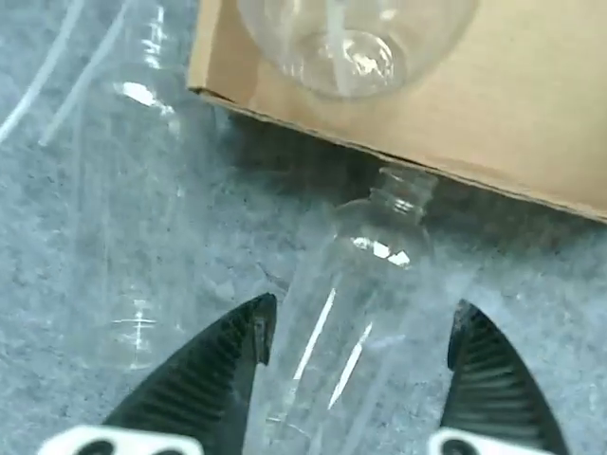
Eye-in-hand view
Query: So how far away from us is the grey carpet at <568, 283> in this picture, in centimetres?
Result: Approx. 15.4 centimetres
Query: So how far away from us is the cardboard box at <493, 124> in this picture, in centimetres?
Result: Approx. 14.7 centimetres
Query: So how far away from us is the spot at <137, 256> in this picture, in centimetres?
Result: Approx. 16.5 centimetres
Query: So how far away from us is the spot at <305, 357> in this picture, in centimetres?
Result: Approx. 16.6 centimetres
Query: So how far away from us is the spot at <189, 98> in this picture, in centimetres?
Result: Approx. 15.5 centimetres
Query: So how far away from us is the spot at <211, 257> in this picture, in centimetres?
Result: Approx. 16.3 centimetres
